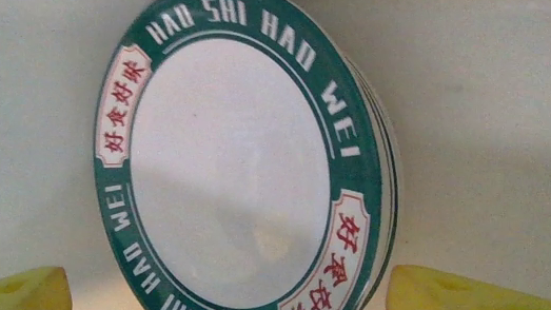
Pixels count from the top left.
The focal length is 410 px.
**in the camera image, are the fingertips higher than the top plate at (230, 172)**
No.

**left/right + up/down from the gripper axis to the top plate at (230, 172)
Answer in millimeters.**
2mm to the right, then 37mm down.

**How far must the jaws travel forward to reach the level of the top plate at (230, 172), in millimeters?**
109mm.

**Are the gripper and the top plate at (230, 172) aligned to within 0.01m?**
No.

